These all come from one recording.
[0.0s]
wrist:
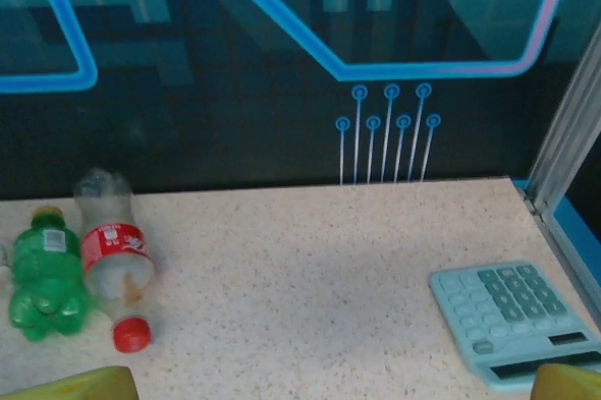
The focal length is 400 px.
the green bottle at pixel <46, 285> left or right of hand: left
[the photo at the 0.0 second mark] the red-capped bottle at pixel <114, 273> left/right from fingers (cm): 20 to the left
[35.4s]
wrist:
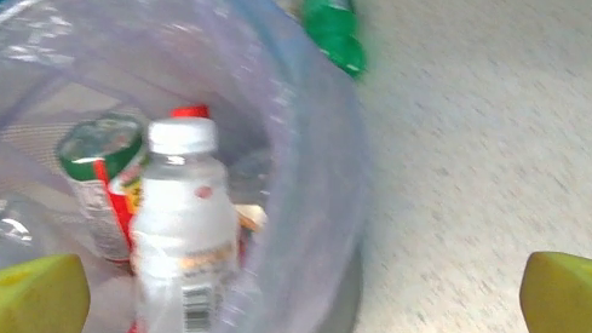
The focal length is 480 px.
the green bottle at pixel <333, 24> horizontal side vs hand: right
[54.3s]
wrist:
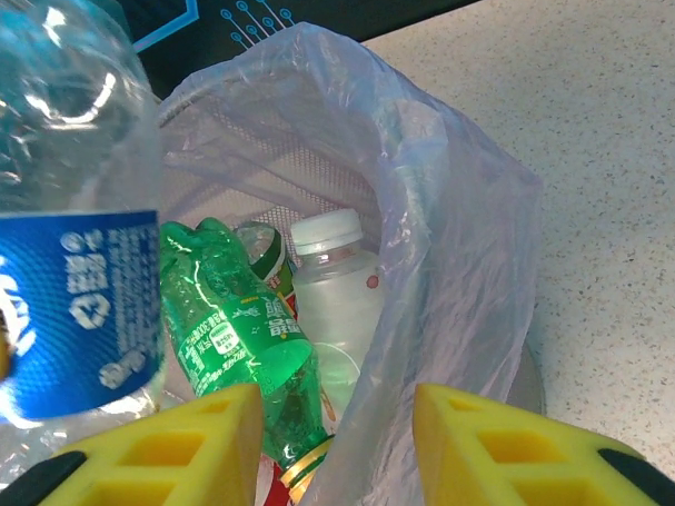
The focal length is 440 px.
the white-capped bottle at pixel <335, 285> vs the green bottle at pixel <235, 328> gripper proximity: green bottle
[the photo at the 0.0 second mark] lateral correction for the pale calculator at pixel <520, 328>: right
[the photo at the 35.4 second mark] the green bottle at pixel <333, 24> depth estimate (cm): 49
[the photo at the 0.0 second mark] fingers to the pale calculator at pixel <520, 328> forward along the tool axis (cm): 21
